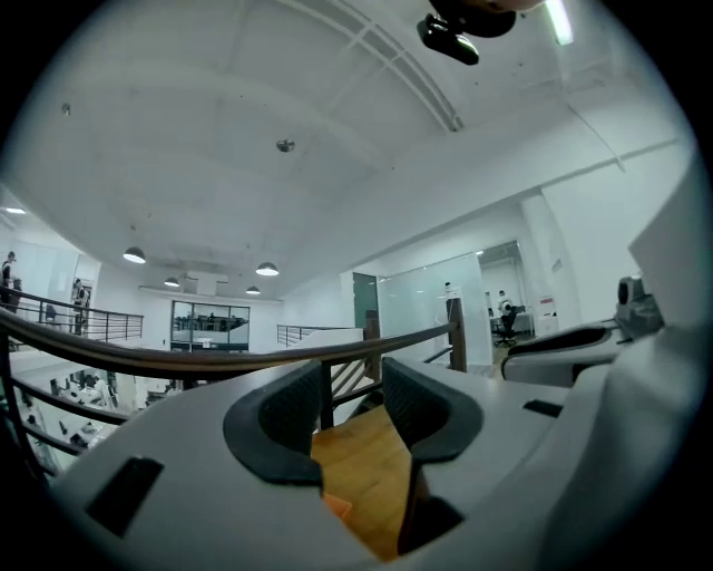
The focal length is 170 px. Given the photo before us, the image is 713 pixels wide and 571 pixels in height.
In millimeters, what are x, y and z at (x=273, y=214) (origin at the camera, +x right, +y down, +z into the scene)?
(-1705, -1407, 3219)

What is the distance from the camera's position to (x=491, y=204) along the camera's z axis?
133.6 cm

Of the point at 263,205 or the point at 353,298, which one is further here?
the point at 353,298

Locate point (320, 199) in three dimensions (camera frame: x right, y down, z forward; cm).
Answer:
(-65.5, -159.6, 303.8)

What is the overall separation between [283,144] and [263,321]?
239.57 inches

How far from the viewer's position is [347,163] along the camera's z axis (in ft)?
7.577

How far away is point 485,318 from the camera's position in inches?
107.29

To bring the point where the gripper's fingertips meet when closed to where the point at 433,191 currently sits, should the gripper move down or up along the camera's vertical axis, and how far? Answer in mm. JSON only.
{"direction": "up", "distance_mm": 1175}

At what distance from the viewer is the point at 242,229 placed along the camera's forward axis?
134.31 inches

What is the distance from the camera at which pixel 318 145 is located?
1.951 metres

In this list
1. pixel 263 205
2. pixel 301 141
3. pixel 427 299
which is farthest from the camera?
pixel 427 299

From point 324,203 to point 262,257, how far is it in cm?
282.1

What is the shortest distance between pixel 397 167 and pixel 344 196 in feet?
3.786

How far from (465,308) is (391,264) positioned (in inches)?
86.82

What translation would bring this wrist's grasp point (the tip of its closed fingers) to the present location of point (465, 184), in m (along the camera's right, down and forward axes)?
(1.245, -1.143, 1.423)

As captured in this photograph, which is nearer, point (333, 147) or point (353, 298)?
point (333, 147)

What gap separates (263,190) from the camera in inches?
101.13

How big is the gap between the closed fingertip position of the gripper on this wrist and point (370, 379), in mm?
2713

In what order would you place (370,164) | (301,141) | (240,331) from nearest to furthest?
1. (301,141)
2. (370,164)
3. (240,331)

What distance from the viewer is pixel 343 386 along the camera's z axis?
2.016 m

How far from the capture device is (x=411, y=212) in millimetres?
2065

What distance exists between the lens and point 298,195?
112.64 inches

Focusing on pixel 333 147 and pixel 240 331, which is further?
pixel 240 331

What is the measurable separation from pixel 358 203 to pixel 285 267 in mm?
3425

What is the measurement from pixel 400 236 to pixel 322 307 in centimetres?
278.7

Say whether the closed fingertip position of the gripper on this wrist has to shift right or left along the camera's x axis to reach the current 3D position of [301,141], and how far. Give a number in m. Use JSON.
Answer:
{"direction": "left", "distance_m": 0.728}

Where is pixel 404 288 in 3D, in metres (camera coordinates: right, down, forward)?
(1.322, 0.189, 4.236)
